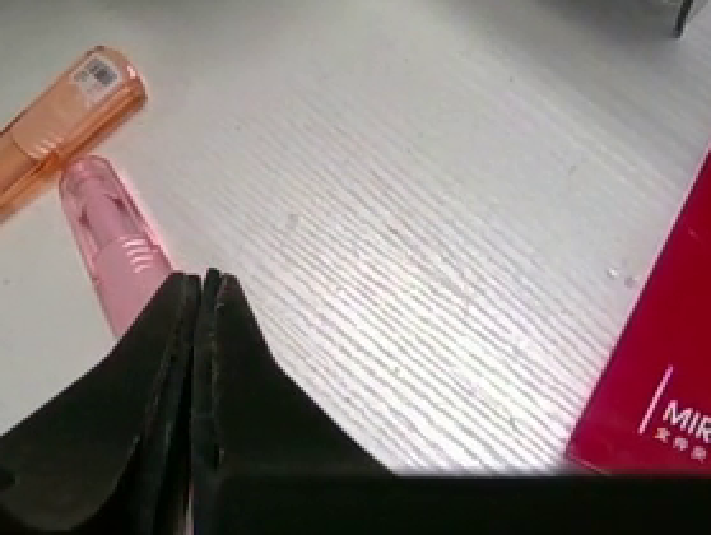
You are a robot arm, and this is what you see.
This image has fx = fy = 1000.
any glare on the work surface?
Yes, there's a bright reflection on the surface, strongest around the lower middle.
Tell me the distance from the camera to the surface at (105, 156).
34.7 cm
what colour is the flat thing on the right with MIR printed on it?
It's a deep pinkish red.
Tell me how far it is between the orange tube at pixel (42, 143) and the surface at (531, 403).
18.4 cm
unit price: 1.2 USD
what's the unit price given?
1.2 USD
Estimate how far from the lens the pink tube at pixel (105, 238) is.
32.6 cm
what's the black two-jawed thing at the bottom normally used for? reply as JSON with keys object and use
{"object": "gripper", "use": "grasping and picking up objects"}
